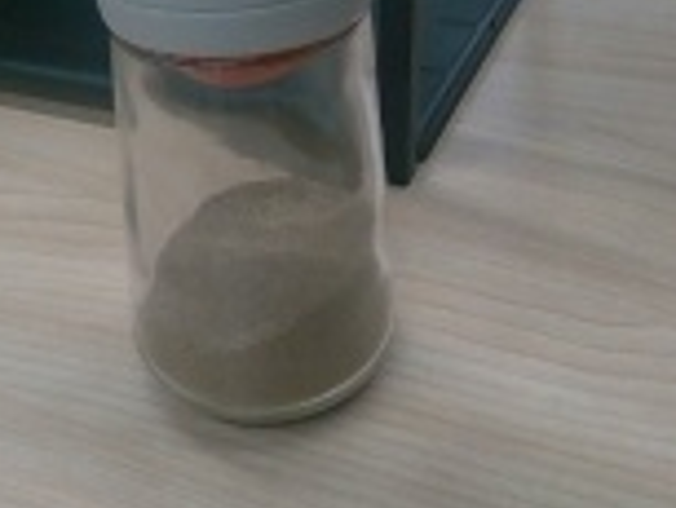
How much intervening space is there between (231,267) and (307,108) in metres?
0.04

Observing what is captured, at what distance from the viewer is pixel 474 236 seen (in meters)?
0.29

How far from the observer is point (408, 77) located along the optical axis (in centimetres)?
27.6

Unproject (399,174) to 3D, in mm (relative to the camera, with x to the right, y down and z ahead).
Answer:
(19, -25, 311)

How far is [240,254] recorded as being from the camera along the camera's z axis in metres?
0.20

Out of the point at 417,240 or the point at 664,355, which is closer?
the point at 664,355

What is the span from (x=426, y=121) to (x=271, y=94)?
0.15m

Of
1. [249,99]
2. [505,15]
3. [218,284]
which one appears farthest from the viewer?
[505,15]

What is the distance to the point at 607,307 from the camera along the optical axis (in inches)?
10.63

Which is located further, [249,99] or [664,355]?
[664,355]

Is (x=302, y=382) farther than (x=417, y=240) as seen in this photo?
No

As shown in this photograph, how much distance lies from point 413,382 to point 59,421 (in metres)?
0.09

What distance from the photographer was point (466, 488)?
22.1 cm

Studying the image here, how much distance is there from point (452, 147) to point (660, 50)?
0.11 meters

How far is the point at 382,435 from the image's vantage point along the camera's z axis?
233mm

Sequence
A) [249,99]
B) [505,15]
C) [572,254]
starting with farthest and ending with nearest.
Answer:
[505,15], [572,254], [249,99]

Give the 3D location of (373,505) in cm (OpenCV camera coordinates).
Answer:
(0.7, 5.6, 21.6)

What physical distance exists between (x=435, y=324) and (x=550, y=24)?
18.8 cm

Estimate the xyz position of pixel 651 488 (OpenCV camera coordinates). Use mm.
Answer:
(68, 52, 222)

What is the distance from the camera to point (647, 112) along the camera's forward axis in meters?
0.35

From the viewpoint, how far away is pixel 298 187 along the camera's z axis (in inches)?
7.54

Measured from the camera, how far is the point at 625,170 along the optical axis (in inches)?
12.71

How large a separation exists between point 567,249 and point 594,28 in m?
0.15
